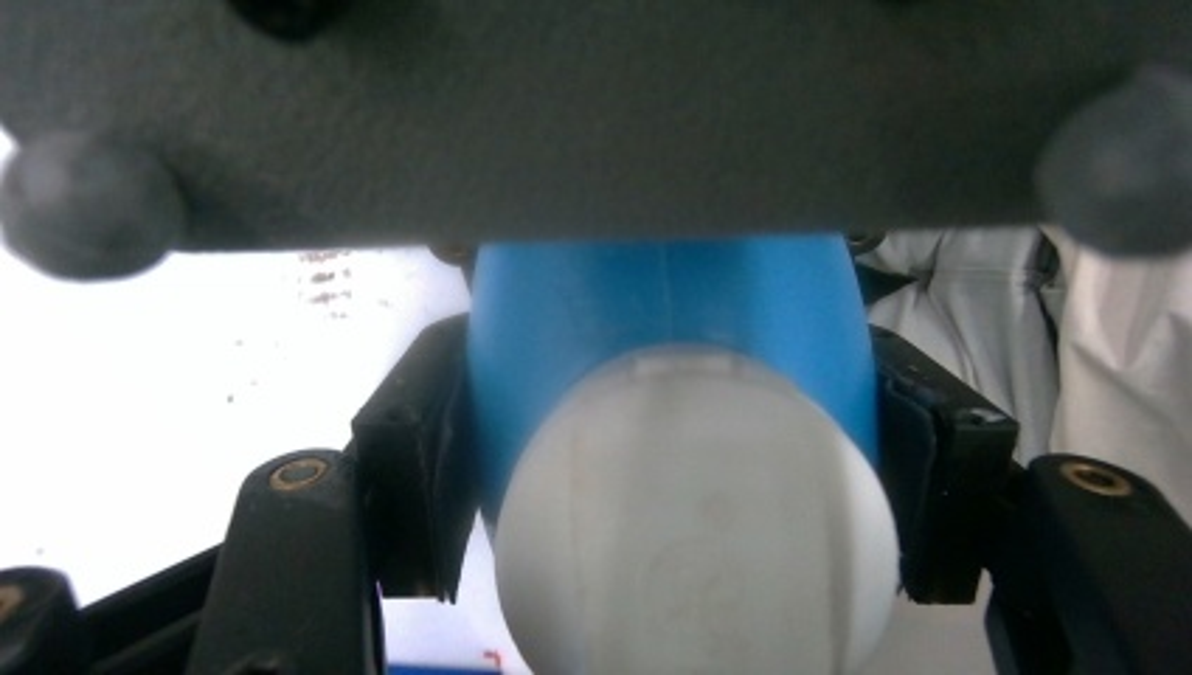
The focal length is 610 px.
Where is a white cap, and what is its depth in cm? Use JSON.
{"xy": [698, 544], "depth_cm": 5.6}
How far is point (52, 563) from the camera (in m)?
0.353
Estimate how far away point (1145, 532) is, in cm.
6.1
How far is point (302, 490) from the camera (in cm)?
6.8
